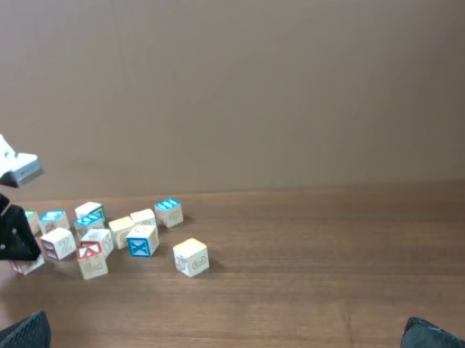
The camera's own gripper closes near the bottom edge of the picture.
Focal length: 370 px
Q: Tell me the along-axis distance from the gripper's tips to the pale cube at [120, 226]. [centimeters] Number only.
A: 35.5
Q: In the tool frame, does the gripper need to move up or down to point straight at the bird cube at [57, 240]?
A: down
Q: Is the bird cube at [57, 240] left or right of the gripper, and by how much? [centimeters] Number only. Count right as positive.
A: -22.1
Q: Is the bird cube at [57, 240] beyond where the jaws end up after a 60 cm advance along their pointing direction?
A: No
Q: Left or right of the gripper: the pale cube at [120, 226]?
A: left
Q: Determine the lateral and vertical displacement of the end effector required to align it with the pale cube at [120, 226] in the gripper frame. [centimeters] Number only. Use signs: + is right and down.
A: (-14.3, 16.2)
